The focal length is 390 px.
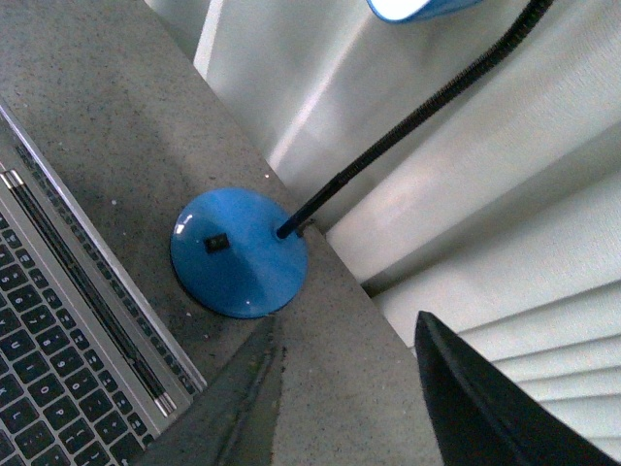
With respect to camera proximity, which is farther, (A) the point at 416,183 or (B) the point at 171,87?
(B) the point at 171,87

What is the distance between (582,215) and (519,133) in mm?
71

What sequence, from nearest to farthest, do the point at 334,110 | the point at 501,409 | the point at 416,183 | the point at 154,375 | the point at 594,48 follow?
the point at 501,409 → the point at 594,48 → the point at 154,375 → the point at 416,183 → the point at 334,110

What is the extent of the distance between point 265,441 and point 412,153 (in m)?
0.31

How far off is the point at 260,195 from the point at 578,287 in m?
0.29

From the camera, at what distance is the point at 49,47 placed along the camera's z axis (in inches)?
15.56

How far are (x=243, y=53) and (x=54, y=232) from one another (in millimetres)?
276

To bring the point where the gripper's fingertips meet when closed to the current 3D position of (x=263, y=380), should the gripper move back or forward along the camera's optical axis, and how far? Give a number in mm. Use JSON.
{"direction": "back", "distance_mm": 24}

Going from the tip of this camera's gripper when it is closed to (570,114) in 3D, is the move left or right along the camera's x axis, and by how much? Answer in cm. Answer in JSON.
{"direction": "right", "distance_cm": 15.2}

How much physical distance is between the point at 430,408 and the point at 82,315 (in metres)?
0.28

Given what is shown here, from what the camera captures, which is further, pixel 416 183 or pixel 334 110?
pixel 334 110

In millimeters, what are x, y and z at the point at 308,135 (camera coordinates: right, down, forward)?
(-3, -106, 402)

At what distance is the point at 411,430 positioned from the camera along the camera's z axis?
393mm

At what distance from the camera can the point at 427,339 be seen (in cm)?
9.6

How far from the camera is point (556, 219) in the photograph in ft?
0.92

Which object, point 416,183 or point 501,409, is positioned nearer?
point 501,409

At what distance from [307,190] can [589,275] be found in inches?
11.64

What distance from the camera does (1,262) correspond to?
0.931ft

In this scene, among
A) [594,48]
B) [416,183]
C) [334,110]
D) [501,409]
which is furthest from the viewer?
[334,110]

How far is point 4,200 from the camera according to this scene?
303mm

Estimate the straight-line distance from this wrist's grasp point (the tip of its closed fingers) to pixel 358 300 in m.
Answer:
0.34

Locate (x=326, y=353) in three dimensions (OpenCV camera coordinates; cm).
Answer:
(1.5, 11.6, 38.7)

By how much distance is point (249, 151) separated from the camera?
0.46 m

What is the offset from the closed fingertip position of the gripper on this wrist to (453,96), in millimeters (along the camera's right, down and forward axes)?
(77, -107, 129)

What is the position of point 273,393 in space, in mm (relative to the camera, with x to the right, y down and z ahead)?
(-9, 36, 88)

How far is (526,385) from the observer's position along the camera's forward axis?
0.35m

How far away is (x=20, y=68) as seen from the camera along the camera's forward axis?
1.213 ft
